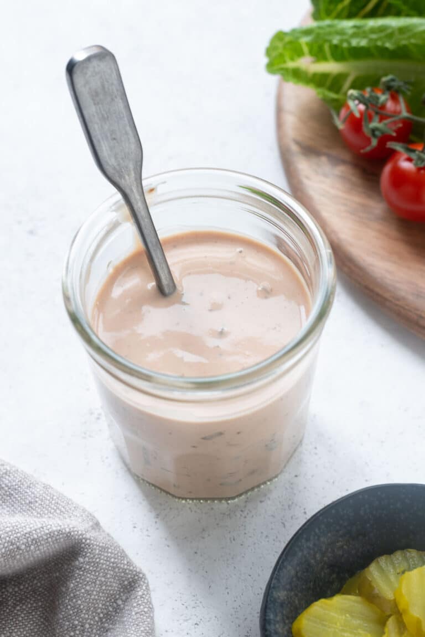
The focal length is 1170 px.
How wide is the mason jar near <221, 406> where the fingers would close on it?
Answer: 76 mm
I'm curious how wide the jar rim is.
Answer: 80 mm
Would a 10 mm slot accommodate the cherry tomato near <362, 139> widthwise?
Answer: Nope
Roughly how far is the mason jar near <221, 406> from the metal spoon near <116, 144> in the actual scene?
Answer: 84 mm
